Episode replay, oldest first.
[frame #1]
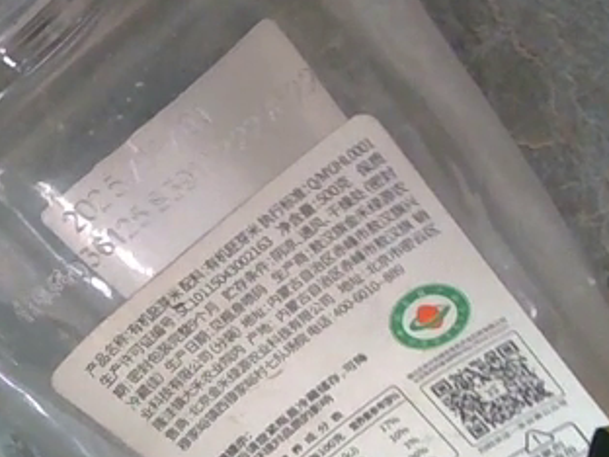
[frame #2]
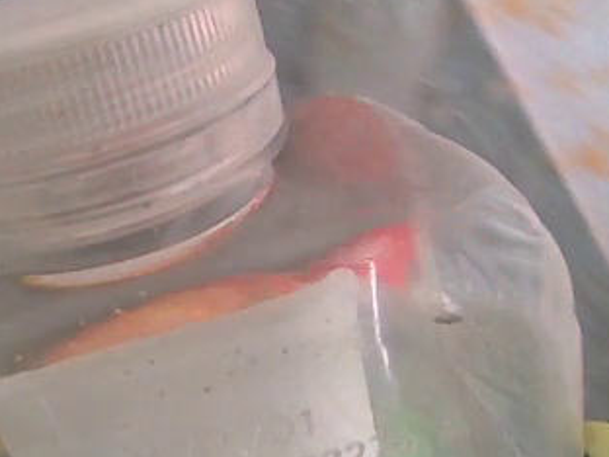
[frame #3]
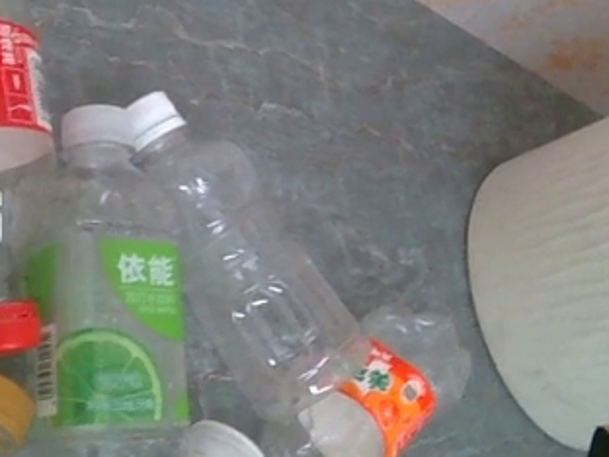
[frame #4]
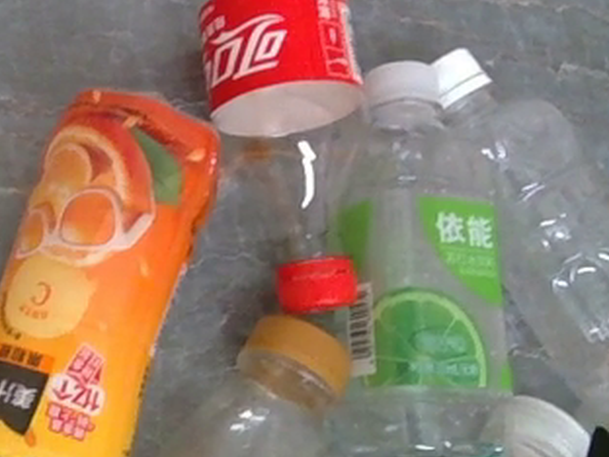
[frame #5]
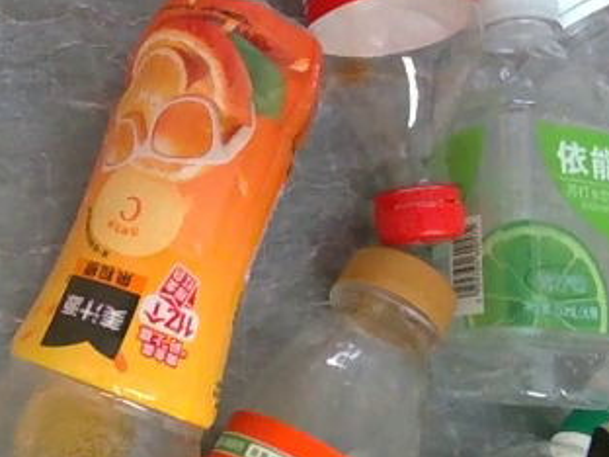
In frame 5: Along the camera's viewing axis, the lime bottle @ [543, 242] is 27 centimetres out.
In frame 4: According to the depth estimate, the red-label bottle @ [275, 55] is 28 centimetres from the camera.
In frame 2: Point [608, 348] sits 65 centimetres from the camera.
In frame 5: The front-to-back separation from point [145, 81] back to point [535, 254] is 4 centimetres.
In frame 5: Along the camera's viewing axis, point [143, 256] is 20 centimetres out.
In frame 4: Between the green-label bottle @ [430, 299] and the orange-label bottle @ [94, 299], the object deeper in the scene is the green-label bottle.
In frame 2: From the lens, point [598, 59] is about 52 centimetres away.
